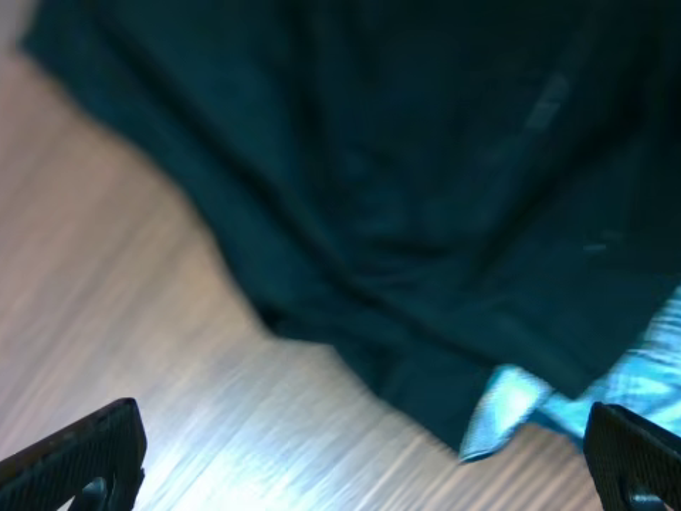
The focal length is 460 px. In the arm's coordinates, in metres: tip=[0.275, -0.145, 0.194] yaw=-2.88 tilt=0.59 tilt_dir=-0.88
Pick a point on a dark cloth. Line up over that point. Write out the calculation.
Dark cloth: pixel (468, 169)
Spot straight below the gripper: (449, 354)
Error right in the image ≈ 0.011 m
Error up in the image ≈ 0.087 m
Image right, in the arm's axes = (cos(yaw), sin(yaw)) = (cos(-2.88), sin(-2.88)) = (-0.966, -0.259)
Image up, in the arm's axes = (-sin(yaw), cos(yaw)) = (0.259, -0.966)
Move = error right * image right + error up * image up = 0.011 * (-0.966, -0.259) + 0.087 * (0.259, -0.966) = (0.012, -0.087) m
Goal = tip + move = (0.275, -0.145) + (0.012, -0.087) = (0.287, -0.232) m
Length of the move = sqrt(0.012^2 + (-0.087)^2) = 0.088 m
Lined up to begin with (within 0.02 m)? 0.088 >= 0.02, so no
